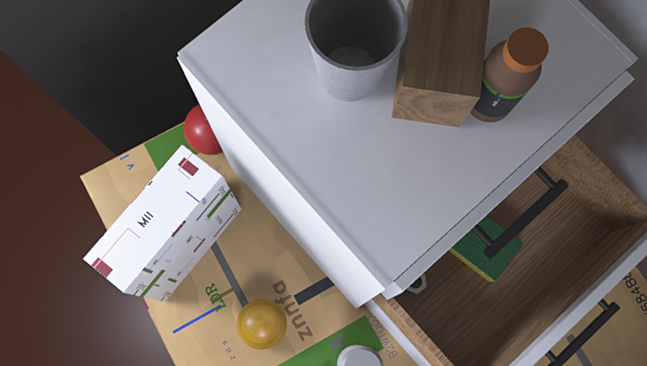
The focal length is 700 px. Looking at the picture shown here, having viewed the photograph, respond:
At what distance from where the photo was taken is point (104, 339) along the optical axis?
187.0 cm

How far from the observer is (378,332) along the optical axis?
98.6cm

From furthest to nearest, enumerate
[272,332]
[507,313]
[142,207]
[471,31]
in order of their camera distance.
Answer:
[272,332] → [507,313] → [142,207] → [471,31]

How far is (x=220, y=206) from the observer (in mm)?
895

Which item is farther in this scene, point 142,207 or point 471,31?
point 142,207

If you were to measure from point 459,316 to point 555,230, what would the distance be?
0.533 ft

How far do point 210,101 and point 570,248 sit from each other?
487mm

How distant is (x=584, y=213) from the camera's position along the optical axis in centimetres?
87.7

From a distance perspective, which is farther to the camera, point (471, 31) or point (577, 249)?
point (577, 249)

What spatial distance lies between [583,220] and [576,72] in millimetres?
303

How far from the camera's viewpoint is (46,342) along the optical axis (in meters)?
1.866

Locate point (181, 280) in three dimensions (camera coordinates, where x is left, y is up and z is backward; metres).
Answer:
(0.200, -0.137, -0.992)

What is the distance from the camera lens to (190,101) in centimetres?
154.8

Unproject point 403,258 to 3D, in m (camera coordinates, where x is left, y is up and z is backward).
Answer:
(-0.068, -0.063, -0.591)

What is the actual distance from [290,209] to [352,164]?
0.555 ft

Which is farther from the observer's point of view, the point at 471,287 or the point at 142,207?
the point at 471,287

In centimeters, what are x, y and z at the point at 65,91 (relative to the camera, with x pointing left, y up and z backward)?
(44.9, 15.8, -122.1)

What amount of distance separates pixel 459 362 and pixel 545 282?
14.5cm

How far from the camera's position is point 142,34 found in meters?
1.181

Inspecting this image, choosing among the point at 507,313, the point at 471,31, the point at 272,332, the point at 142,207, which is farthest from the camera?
the point at 272,332

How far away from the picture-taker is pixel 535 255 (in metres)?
0.865

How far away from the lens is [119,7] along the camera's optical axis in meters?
1.073

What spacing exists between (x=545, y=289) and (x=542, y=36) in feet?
1.423
